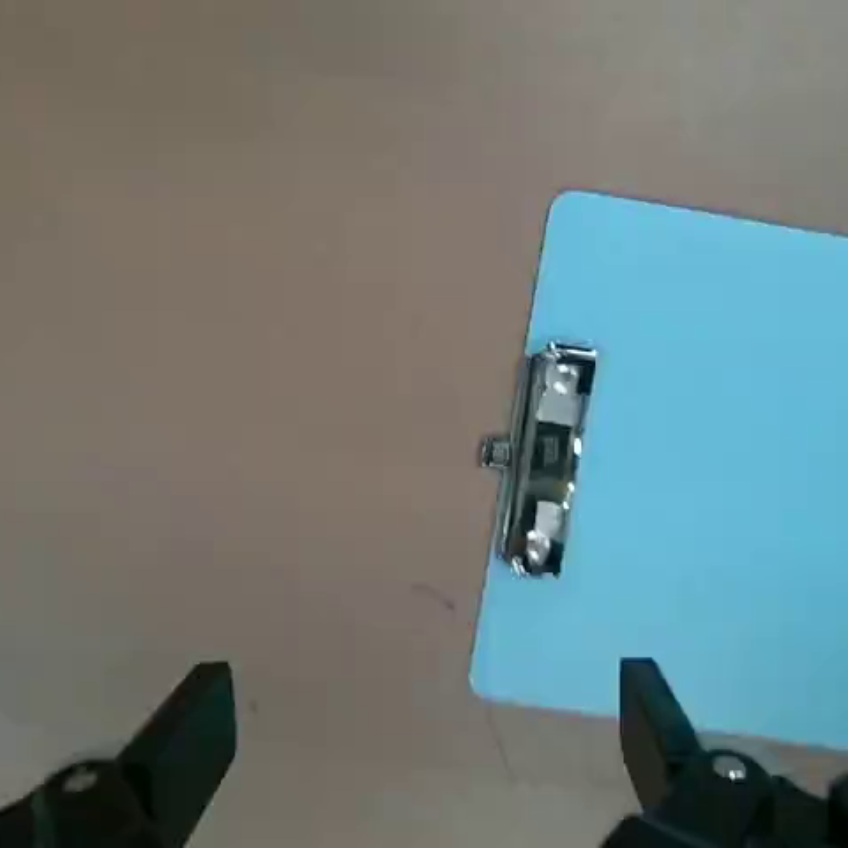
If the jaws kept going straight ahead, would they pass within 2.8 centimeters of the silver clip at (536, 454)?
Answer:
no
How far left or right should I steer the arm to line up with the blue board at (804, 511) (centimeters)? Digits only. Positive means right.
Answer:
15.2
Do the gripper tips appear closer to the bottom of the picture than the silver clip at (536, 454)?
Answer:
yes
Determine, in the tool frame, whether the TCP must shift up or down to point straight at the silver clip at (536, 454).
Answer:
up
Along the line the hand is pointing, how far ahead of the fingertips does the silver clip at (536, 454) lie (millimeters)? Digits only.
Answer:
131
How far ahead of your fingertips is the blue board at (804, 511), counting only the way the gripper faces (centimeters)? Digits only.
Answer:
13.9
